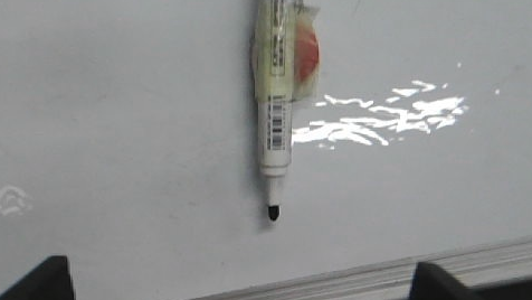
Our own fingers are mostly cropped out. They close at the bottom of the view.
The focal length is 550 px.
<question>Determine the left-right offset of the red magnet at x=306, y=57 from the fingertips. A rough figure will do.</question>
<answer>3 centimetres right</answer>
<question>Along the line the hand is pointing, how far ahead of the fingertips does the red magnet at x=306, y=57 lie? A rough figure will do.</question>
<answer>roughly 14 centimetres</answer>
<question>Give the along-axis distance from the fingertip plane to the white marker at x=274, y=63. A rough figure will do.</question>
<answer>roughly 13 centimetres</answer>
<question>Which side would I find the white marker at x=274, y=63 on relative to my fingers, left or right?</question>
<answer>right</answer>
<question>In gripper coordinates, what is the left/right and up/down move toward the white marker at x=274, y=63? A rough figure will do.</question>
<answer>2 centimetres right, 2 centimetres up</answer>
